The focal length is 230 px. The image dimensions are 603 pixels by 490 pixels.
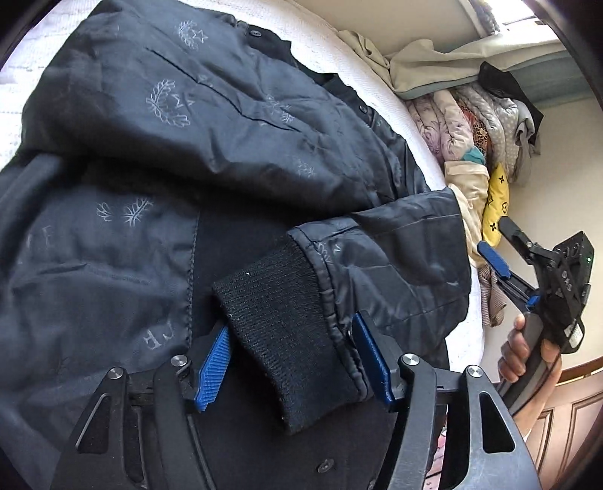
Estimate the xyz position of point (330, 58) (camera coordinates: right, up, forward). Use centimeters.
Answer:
(7.8, 43.0, 36.3)

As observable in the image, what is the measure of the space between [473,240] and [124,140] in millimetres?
847

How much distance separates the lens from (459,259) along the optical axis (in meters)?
0.16

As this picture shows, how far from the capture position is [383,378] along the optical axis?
0.07 meters

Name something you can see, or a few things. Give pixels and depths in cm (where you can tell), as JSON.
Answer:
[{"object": "black jacket", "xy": [189, 132], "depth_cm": 11.6}, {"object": "yellow pillow", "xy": [498, 204]}, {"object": "black ribbed cuff", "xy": [279, 302], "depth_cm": 12.0}]

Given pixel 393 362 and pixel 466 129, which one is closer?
pixel 393 362

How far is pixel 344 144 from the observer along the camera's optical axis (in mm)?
198

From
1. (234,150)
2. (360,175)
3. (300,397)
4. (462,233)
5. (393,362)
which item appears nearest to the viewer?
(393,362)

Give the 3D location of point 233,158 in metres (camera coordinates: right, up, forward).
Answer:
(-0.038, 0.062, 0.134)

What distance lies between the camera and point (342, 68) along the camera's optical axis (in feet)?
1.24

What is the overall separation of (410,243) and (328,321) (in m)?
0.09

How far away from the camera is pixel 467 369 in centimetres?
6.4

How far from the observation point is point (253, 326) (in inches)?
4.39

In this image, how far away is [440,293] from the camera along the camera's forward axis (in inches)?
6.27

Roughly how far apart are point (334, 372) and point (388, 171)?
211 mm

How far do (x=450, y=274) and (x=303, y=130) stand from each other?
0.551 ft

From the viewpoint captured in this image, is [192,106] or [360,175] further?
[360,175]

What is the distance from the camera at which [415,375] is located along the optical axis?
65 millimetres
